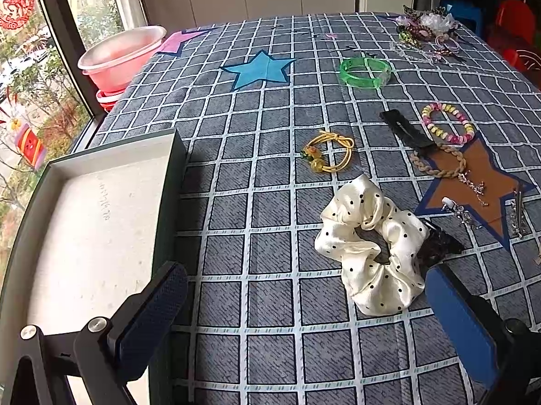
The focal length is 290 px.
> Would tapping the cream dotted scrunchie at <382, 289> from the left move it closer to the middle of the image?
No.
> Sliding the black clip at <413, 139> straight sideways out of the frame, which way is the shorter trip, left or right?
Right.
> By the rule that equal-sized things look smaller with distance, which of two equal-sized objects at these positions would seem smallest, the cream dotted scrunchie at <382, 289> or the black clip at <413, 139>?
The black clip.
